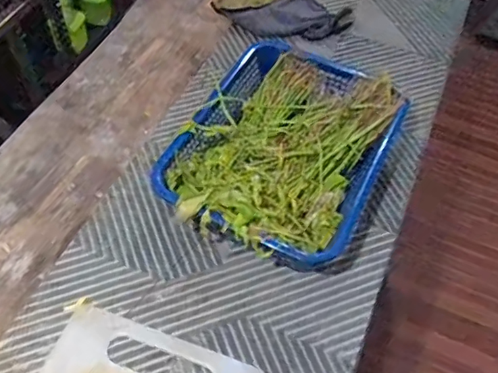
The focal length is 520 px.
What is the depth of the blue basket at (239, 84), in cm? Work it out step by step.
Opposite edges: (166, 147), (351, 241)
True size ≈ 29.2 cm
Apparent size = √((351 - 166)² + (241 - 147)²) = 208 px
Depth = focal length · true size / apparent size = 520 · 29.2 / 208 = 73.0 cm
